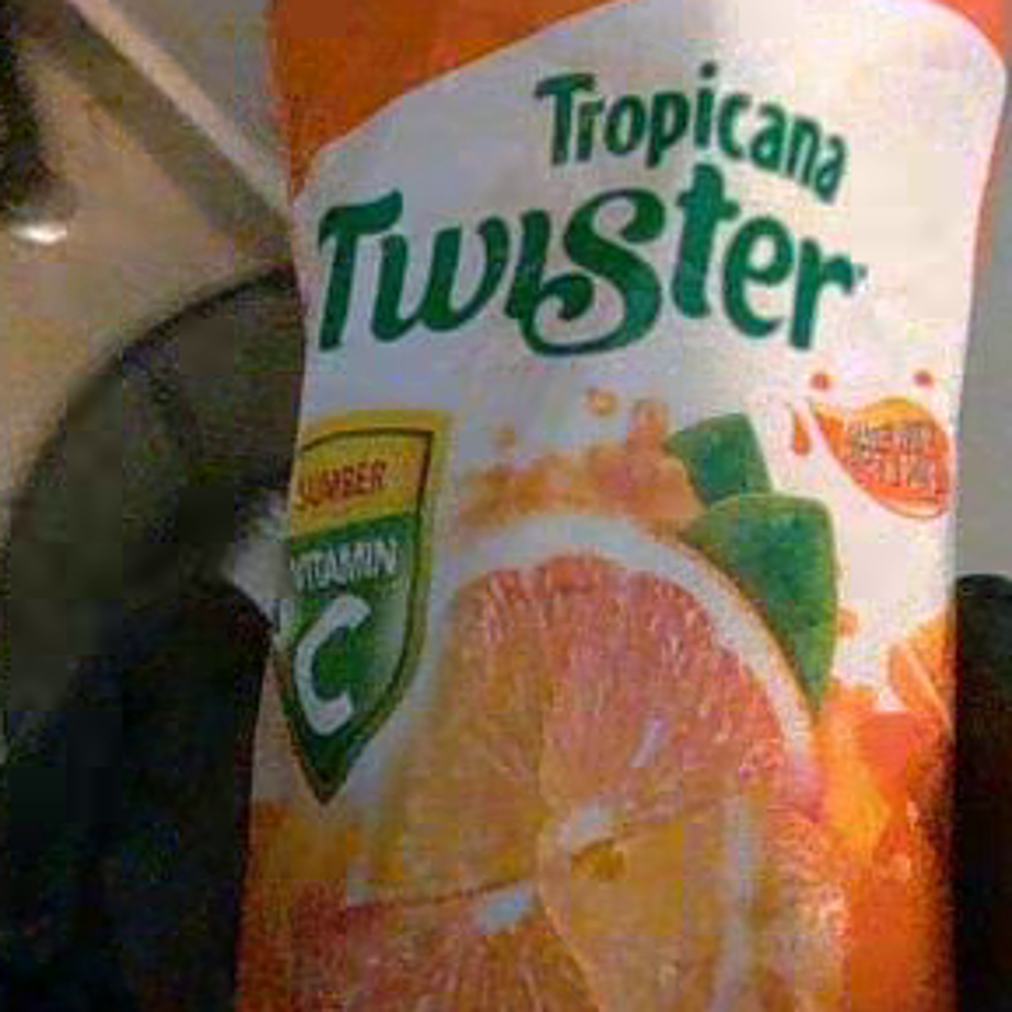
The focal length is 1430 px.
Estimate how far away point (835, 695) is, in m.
0.076
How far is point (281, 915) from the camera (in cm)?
7.8
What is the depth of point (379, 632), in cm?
7.8
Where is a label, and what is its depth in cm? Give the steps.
Location: (642, 89)
Endpoints: (285, 598), (947, 598)
Size in the image = 947 - 285 = 662 px
True size ≈ 3.8 cm
Distance from the camera = focal length · true size / size in the image = 1430 · 3.8 / 662 = 8.2 cm
